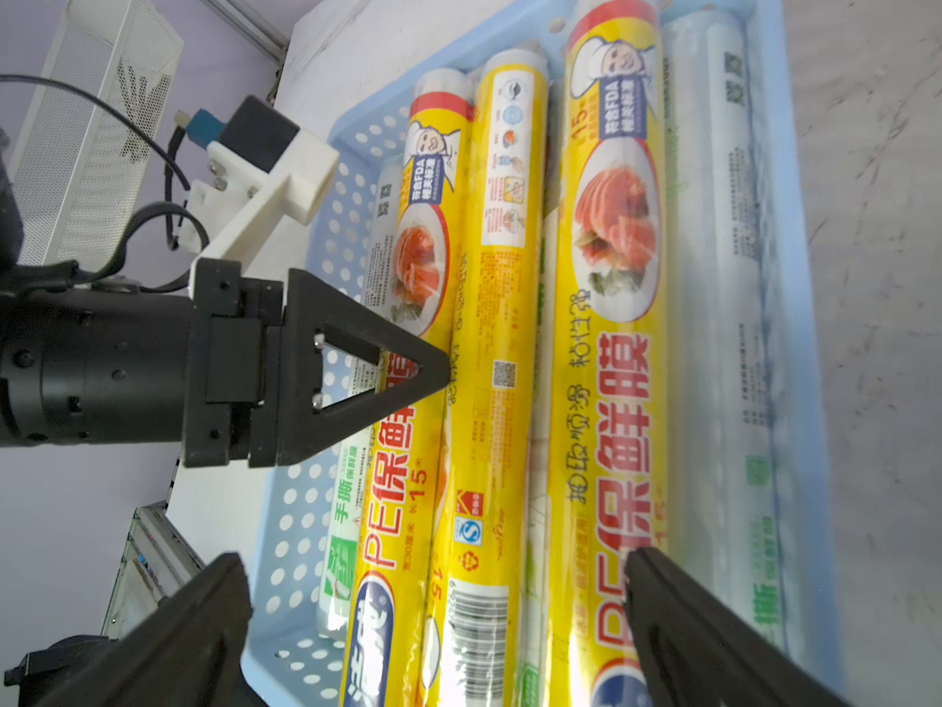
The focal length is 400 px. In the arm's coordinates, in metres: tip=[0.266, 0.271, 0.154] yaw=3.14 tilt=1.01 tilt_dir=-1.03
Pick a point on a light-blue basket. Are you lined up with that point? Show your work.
Light-blue basket: at (289, 661)
Going straight down, the gripper lands at: (546, 549)
Gap right in the image ≈ -0.166 m
Gap up in the image ≈ -0.066 m
Image right, in the arm's axes = (cos(yaw), sin(yaw)) = (cos(3.14), sin(3.14)) = (-1.000, 0.002)
Image up, in the arm's axes = (-sin(yaw), cos(yaw)) = (-0.002, -1.000)
Move = gap right × image right + gap up × image up = -0.166 × (-1.000, 0.002) + (-0.066) × (-0.002, -1.000) = (0.166, 0.066) m
Goal = tip + move = (0.266, 0.271) + (0.166, 0.066) = (0.432, 0.337) m
Distance to move = √(0.166² + 0.066²) = 0.179 m
Lined up (within 0.02 m)? 0.179 ≥ 0.02, so no
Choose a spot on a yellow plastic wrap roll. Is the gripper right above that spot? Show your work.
Yellow plastic wrap roll: at (473, 624)
Going straight down, the gripper lands at: (546, 549)
Gap right in the image ≈ -0.035 m
Gap up in the image ≈ -0.028 m
Image right, in the arm's axes = (cos(yaw), sin(yaw)) = (cos(3.14), sin(3.14)) = (-1.000, 0.002)
Image up, in the arm's axes = (-sin(yaw), cos(yaw)) = (-0.002, -1.000)
Move = gap right × image right + gap up × image up = -0.035 × (-1.000, 0.002) + (-0.028) × (-0.002, -1.000) = (0.035, 0.028) m
Goal = tip + move = (0.266, 0.271) + (0.035, 0.028) = (0.301, 0.299) m
Distance to move = √(0.035² + 0.028²) = 0.045 m
Lined up (within 0.02 m)? 0.045 ≥ 0.02, so no
